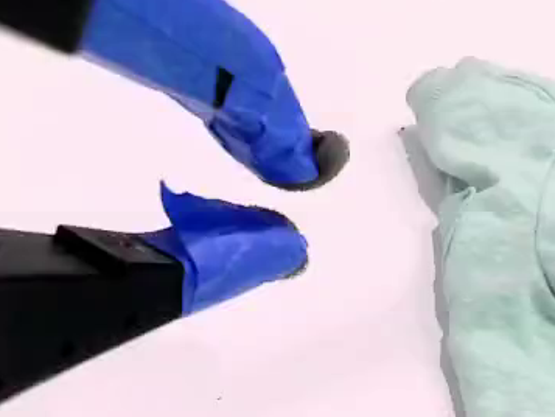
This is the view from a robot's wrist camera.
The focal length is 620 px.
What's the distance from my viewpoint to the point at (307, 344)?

In this image, the depth of the point at (307, 344) is roughly 3.8 in.

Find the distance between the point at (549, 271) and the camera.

The point at (549, 271) sits 3.4 in from the camera.

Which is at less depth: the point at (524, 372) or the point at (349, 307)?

In the comparison between the point at (524, 372) and the point at (349, 307), the closer to the camera is the point at (524, 372).

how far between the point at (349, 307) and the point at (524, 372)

A straight line from the point at (349, 307) to the point at (524, 372) would be 1.3 in long.

